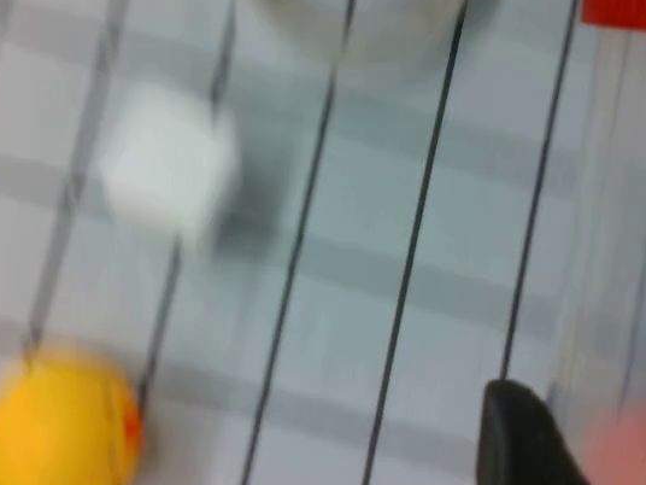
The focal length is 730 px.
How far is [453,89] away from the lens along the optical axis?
0.987ft

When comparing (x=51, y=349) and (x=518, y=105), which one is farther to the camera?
(x=518, y=105)

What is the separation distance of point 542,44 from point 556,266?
96mm

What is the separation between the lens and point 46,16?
28.4 centimetres

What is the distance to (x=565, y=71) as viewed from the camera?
0.307 meters

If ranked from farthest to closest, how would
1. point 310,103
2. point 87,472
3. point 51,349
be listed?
point 310,103 > point 51,349 > point 87,472

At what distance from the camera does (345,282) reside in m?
0.283

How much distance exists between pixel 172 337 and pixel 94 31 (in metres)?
0.124

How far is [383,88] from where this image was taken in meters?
0.298

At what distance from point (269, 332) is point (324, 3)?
0.136m

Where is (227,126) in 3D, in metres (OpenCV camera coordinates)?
(-0.038, -0.046, 0.285)

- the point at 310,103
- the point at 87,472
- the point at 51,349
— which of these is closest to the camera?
the point at 87,472

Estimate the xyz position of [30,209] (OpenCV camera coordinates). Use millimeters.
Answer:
(-108, -12, 269)

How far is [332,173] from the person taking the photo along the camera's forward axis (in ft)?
0.948

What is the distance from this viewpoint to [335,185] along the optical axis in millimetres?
288

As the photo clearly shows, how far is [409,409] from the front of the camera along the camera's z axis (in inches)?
10.99

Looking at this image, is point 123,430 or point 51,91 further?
point 51,91

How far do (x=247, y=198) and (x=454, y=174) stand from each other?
8.4cm

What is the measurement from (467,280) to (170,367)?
0.389ft

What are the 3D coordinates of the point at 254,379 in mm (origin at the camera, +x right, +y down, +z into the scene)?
(-25, 51, 272)

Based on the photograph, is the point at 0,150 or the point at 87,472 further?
the point at 0,150

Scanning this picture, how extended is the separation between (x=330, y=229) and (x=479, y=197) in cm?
6.2

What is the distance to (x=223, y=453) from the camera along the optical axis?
26.6cm
